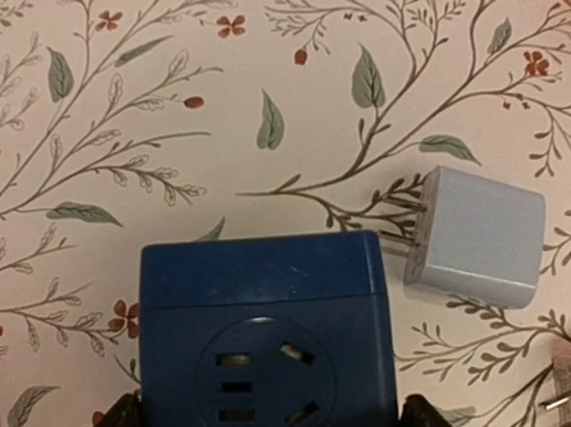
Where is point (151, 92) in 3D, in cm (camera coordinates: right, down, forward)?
(-5.7, -5.2, 17.6)

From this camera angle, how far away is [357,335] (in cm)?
9.3

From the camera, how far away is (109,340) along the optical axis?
151mm

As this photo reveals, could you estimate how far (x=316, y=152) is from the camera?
0.168 m

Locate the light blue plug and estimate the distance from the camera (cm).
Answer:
(479, 234), 13.2 cm

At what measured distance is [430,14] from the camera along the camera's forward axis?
0.186m

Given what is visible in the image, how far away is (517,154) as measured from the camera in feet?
0.551

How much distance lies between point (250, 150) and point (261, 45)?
50 millimetres

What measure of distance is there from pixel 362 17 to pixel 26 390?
218mm

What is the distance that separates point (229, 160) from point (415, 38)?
10.1 cm

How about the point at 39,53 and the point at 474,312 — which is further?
the point at 39,53

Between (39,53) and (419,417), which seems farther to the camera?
(39,53)

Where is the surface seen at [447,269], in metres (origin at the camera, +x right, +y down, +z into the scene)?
(0.051, 0.018, 0.130)

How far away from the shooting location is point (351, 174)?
6.55 inches

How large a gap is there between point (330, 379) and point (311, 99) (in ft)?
0.386

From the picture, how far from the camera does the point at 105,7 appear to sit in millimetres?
189

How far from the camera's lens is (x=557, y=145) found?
6.65 inches

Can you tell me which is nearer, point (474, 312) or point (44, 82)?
point (474, 312)
